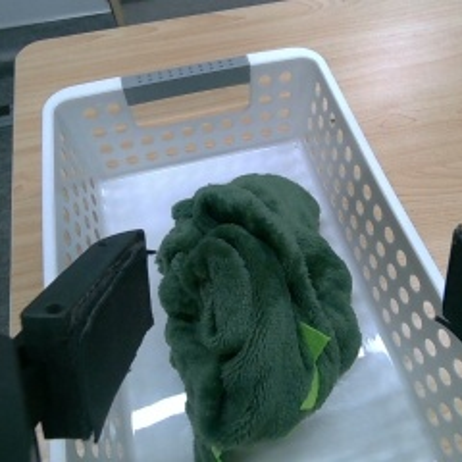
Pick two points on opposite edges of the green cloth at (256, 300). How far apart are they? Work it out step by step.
True size ≈ 11.2 cm
Opposite edges: (228, 186), (289, 431)
Size in the image = √((289 - 228)² + (431 - 186)²) = 252 px
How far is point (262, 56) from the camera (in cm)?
26.4
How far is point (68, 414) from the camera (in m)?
0.068
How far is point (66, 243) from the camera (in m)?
0.209
